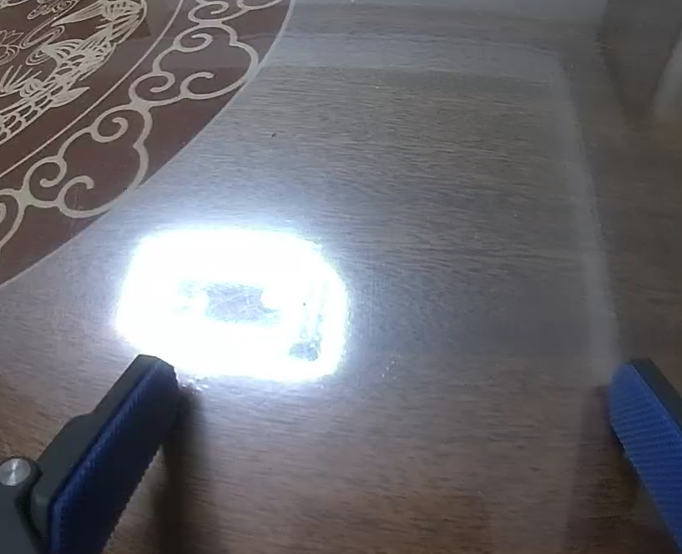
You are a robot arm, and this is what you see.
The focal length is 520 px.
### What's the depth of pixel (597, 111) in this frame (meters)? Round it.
Pixel (597, 111) has a depth from the camera of 0.16 meters.

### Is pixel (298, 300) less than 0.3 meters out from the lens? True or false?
true

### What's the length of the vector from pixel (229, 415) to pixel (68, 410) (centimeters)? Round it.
Pixel (229, 415) and pixel (68, 410) are 5 centimeters apart.

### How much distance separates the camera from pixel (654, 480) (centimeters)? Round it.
From the lens, pixel (654, 480) is about 8 centimeters away.

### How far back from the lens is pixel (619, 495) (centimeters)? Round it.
In camera coordinates, pixel (619, 495) has a depth of 10 centimeters.

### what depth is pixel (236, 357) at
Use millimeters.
Seen from the camera, pixel (236, 357) lies at a depth of 123 millimeters.

